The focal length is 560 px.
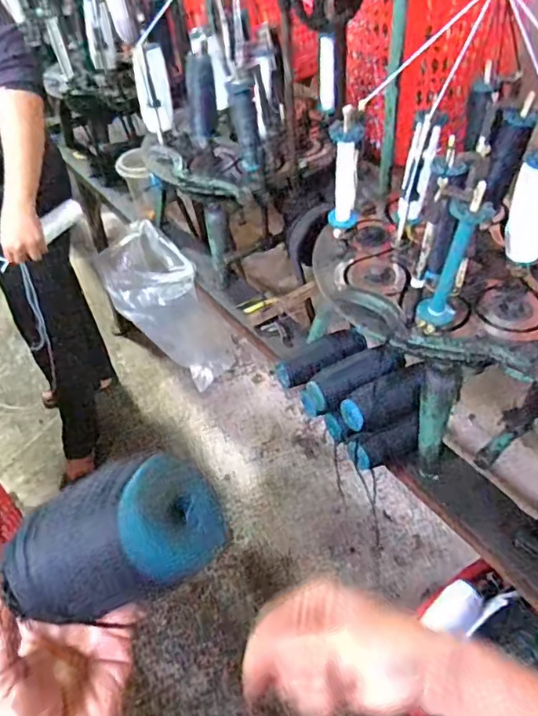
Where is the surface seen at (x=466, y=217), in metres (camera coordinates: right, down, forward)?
(0.214, -0.153, 0.603)

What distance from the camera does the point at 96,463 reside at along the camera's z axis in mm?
1688

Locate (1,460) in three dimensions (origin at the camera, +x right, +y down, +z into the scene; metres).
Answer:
(-0.854, 0.327, 1.773)

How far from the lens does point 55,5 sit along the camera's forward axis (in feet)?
4.81

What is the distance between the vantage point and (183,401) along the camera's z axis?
74.55 inches

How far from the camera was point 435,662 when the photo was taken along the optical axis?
0.34 m

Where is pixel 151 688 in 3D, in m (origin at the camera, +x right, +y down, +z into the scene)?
(-0.270, 0.764, 1.282)

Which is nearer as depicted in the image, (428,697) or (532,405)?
(428,697)

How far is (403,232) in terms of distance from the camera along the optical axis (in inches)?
33.73

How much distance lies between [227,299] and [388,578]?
80.8 centimetres

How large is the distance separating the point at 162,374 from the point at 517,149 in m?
1.43

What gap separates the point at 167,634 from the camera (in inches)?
52.76

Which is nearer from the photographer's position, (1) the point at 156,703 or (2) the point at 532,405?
(2) the point at 532,405

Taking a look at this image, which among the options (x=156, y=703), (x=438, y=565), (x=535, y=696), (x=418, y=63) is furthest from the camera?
(x=438, y=565)

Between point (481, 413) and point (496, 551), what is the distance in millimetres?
1029

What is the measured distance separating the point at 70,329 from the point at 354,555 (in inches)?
42.79

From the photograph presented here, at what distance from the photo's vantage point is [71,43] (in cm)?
150.5

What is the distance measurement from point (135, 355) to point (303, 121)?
1125 mm

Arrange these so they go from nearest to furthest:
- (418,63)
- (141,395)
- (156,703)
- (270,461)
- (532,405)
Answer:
(532,405) → (418,63) → (156,703) → (270,461) → (141,395)

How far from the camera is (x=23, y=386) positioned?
2.02m

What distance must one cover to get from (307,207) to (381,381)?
0.41 m

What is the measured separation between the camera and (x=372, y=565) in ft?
4.63
